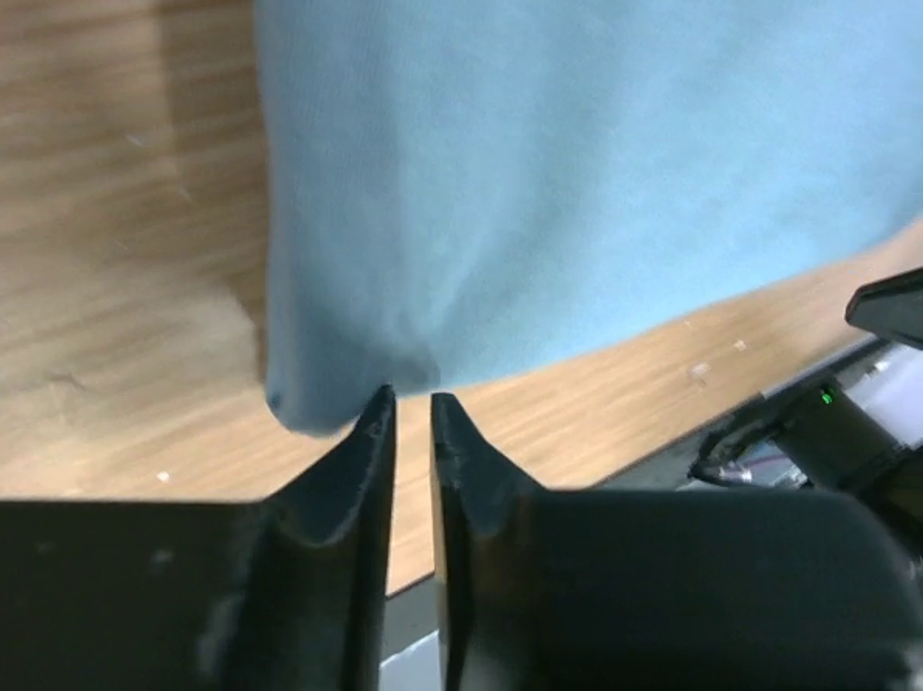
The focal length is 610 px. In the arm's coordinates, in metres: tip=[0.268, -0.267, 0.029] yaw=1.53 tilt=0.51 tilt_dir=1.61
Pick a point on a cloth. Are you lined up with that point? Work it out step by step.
Cloth: at (543, 153)
Where the gripper would land: (400, 374)
Gap right in the picture ≈ 0.033 m
Gap up in the picture ≈ 0.054 m
Picture right, in the arm's axes = (cos(yaw), sin(yaw)) = (cos(1.53), sin(1.53)) = (0.041, 0.999)
Picture up, in the arm's axes = (-sin(yaw), cos(yaw)) = (-0.999, 0.041)
Move = gap right × picture right + gap up × picture up = 0.033 × (0.041, 0.999) + 0.054 × (-0.999, 0.041) = (-0.053, 0.035) m
New position = tip + move = (0.268, -0.267) + (-0.053, 0.035) = (0.215, -0.232) m
Distance to move = √((-0.053)² + 0.035²) = 0.064 m
Lined up (within 0.02 m)? 0.064 ≥ 0.02, so no
